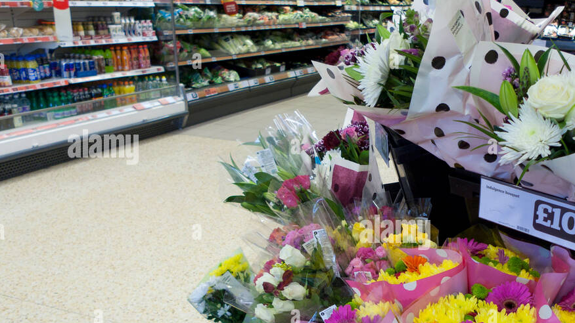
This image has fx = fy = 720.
The surface at 435,293 vs the surface at 294,203: is the first one nearer the camera?
[a] No
[b] Yes
[b] Yes
How far does the camera sit from the surface at 449,18?
[a] 2.13 m
[b] 1.20 m
[b] 1.20 m
How far from the camera would you say the yellow flower bunch seen at 481,314 is?
[a] 1.18 m
[b] 0.76 m
[c] 1.84 m
[d] 2.86 m
[a] 1.18 m
How far is the price label holder seen at 535,214 from me, looking through this camera?
[a] 0.59 m
[b] 1.26 m
[b] 1.26 m
What depth does the camera see the surface at 536,290 at?
[a] 1.23 m
[b] 0.65 m
[a] 1.23 m
The price label holder seen at 535,214 from the yellow flower bunch seen at 481,314, distance?
[a] 0.43 m
[b] 0.21 m
[b] 0.21 m
